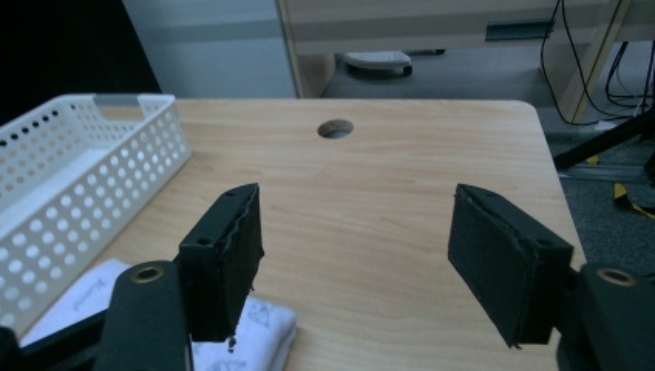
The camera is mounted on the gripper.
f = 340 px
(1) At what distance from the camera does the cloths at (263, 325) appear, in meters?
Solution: around 0.220 meters
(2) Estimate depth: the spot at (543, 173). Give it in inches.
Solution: around 13.2 inches
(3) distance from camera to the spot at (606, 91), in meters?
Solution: around 1.469 meters
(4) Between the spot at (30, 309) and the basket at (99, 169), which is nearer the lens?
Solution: the spot at (30, 309)
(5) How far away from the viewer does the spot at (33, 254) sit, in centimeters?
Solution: around 27.6 centimeters
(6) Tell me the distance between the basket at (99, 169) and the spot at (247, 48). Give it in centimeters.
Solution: around 131.3 centimeters
